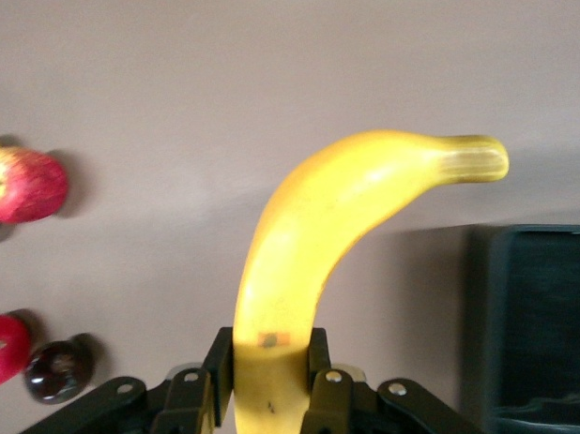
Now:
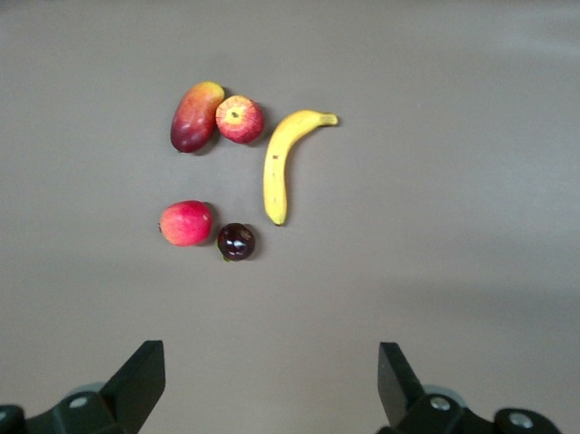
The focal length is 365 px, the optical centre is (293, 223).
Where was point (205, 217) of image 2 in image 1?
[0, 344]
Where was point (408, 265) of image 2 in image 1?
hidden
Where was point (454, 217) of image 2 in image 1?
[387, 279]
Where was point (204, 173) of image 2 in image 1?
[11, 267]
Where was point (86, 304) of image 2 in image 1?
out of view
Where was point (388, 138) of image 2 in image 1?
[255, 168]
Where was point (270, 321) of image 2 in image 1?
out of view
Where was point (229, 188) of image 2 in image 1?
[49, 284]
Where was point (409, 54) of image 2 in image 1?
[261, 25]
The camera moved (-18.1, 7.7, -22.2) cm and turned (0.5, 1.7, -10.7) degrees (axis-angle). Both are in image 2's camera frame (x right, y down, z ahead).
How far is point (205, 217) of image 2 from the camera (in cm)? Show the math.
Match in image 1: (0, 344)
Lens distortion: small
Without the rotation = (0, 344) rotated by (-0.5, -1.7, 10.7) degrees = (-37, 291)
Disparity in x = -37 - 205 = -242 px
Pixels from centre = -37 - 293 = -330 px
Depth = (focal length * move right - pixels from centre * move ahead) / disparity = (365 * (-18.1) - (-330) * (-22.2)) / (-242) = (-6606.5 - 7326) / (-242) = -13932.5 / (-242) = 57.6 cm
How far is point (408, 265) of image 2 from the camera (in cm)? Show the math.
Match in image 1: hidden, so can't triangulate
Estimated depth ~ 56.8 cm
